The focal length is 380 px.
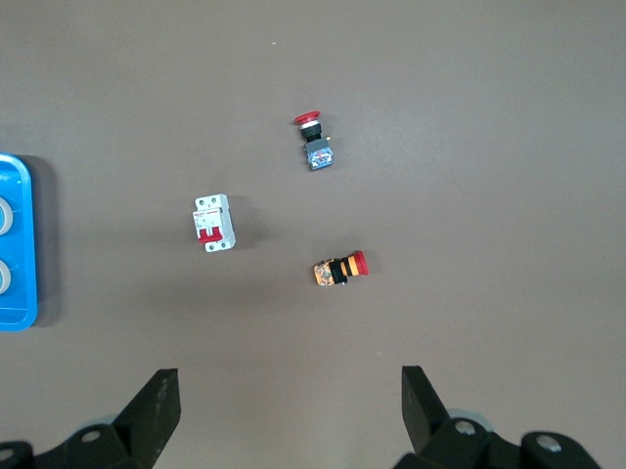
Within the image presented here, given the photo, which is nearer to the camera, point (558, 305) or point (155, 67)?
point (155, 67)

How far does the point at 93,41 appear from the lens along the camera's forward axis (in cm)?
53.1

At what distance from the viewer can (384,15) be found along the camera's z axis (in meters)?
0.529

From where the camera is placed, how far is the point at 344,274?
0.557 meters

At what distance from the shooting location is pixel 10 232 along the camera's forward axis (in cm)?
56.7

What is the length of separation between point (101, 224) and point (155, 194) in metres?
0.095

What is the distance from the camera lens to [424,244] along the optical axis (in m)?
0.578

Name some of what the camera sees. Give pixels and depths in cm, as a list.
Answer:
- blue-and-red push button (315, 143): 52.7 cm
- white-and-red circuit breaker (213, 223): 50.5 cm
- orange-and-red push button (340, 270): 55.6 cm

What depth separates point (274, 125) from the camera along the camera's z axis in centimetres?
55.1

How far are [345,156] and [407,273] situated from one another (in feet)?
0.660

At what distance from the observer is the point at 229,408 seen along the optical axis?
24.27 inches

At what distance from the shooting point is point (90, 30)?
52.9 centimetres

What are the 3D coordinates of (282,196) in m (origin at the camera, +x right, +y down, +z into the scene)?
(-0.049, -0.058, 0.566)

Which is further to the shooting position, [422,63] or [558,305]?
[558,305]

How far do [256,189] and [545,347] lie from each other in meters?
0.523

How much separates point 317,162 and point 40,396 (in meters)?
0.584

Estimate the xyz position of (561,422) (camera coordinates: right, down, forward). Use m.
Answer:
(0.411, 0.311, 0.624)
